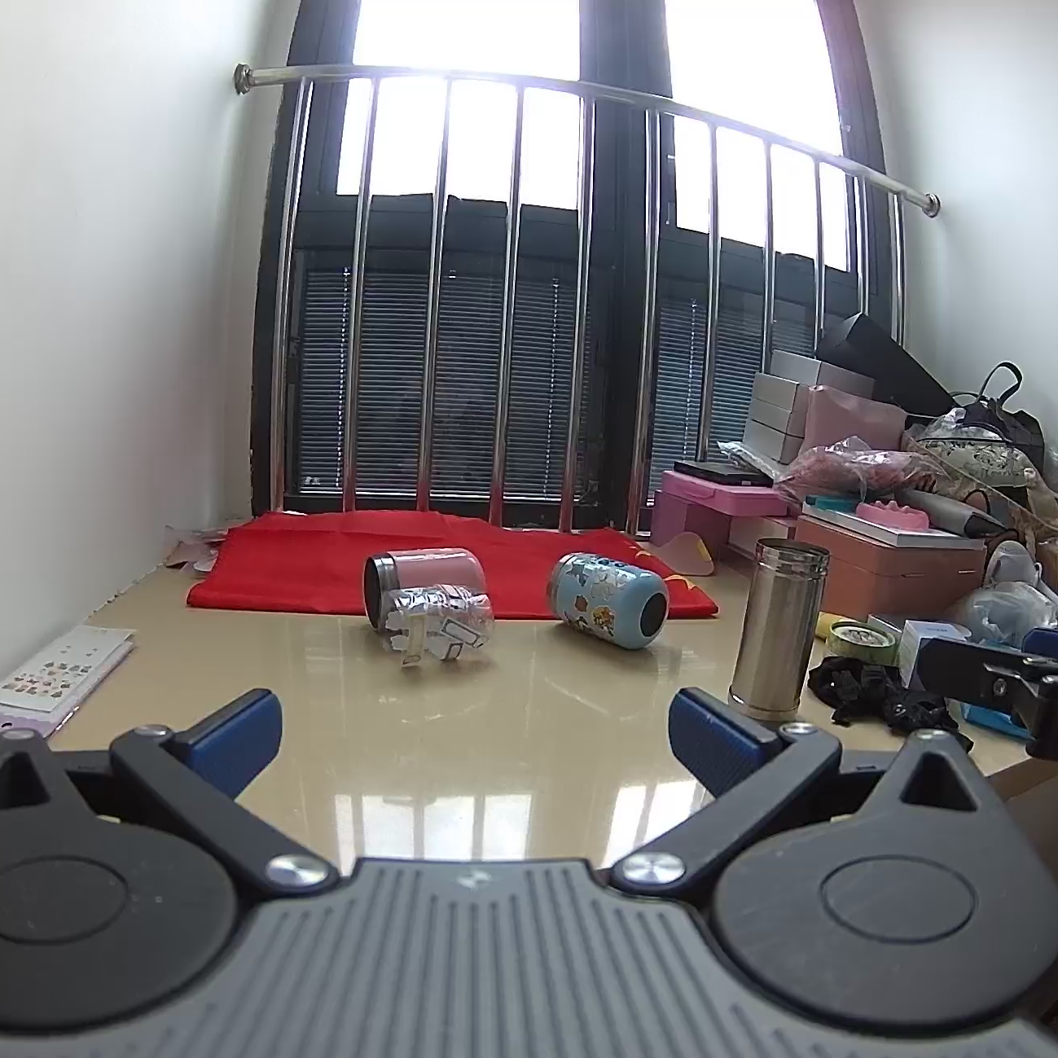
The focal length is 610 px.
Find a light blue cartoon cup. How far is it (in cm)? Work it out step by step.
Location: (608, 599)
Endpoints: (550, 575), (664, 621)
Size in the image = √((664 - 550)² + (621 - 575)²) = 123 px
Actual size ≈ 13.0 cm
Depth = focal length · actual size / size in the image = 610 · 13.0 / 123 = 64.5 cm
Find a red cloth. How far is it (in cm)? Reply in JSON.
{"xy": [426, 531], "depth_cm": 90.0}
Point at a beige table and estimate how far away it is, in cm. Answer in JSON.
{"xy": [480, 734], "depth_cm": 44.0}
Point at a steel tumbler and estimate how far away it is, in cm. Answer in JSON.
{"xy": [778, 638], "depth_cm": 43.4}
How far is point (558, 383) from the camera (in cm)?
112.8
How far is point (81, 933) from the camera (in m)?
0.04
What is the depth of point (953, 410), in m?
0.76
